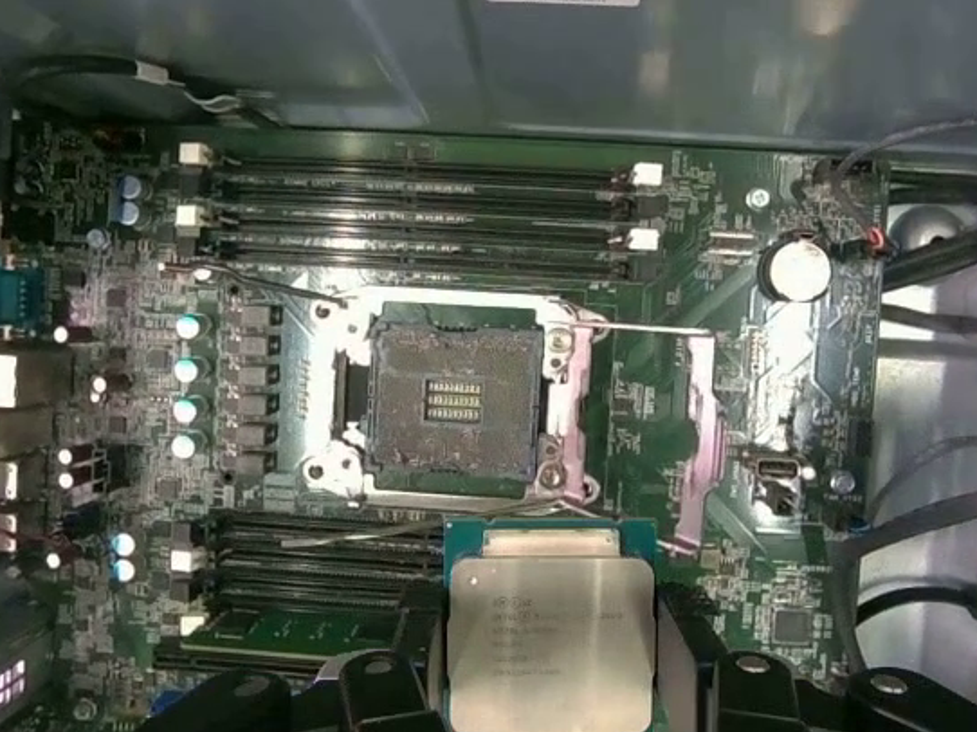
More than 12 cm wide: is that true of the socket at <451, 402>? no
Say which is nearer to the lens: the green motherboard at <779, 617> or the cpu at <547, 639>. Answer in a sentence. It looks like the cpu is nearer.
